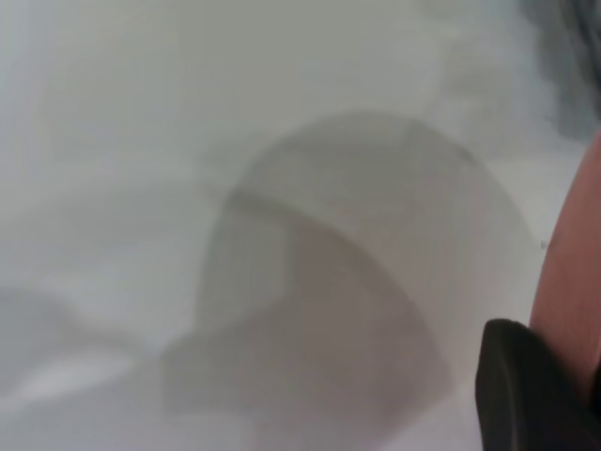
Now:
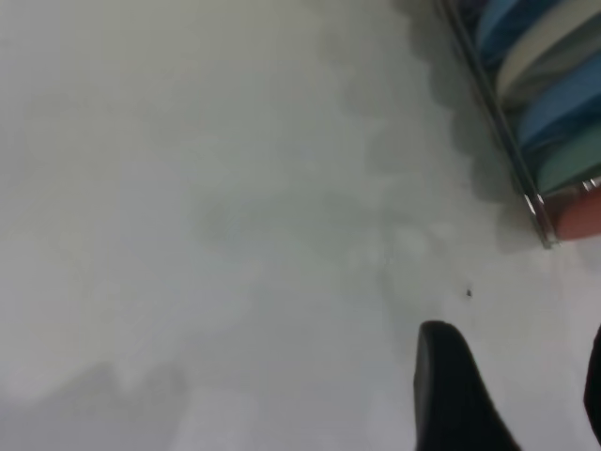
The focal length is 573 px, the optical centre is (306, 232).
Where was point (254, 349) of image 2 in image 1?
[285, 301]
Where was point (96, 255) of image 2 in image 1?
[82, 165]
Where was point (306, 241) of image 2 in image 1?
[353, 168]
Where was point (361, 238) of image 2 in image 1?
[419, 169]
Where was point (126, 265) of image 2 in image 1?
[123, 182]
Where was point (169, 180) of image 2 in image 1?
[182, 75]
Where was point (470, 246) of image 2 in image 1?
[545, 188]
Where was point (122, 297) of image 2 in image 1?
[117, 224]
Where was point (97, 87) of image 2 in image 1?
out of view
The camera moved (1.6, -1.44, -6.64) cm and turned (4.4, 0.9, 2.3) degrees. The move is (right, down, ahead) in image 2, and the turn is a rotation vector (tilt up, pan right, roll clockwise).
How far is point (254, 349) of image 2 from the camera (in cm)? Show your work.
In image 1: (285, 301)
Lens distortion: small
Without the rotation = (285, 301) rotated by (-4.4, -0.9, -2.3) degrees = (279, 347)
Shift in x = 279 − 254 = 25 px
Pixels from centre = 279 − 306 = -27 px
Depth = (focal length × move right − pixels from centre × move ahead) / shift = (573 × 1.6 − (-27) × (-6.64)) / 25 = (916.8 − 179.28) / 25 = 737.52 / 25 = 29.5 cm
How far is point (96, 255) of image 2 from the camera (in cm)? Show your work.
In image 1: (82, 165)
Lens distortion: small
Without the rotation = (82, 165) rotated by (-4.4, -0.9, -2.3) degrees = (71, 218)
Shift in y = 218 − 255 = -37 px
Pixels from centre = 218 − 232 = -14 px
Depth = (focal length × move down − pixels from centre × move ahead) / shift = (573 × (-1.44) − (-14) × (-6.64)) / (-37) = (-825.12 − 92.96) / (-37) = -918.08 / (-37) = 24.8 cm
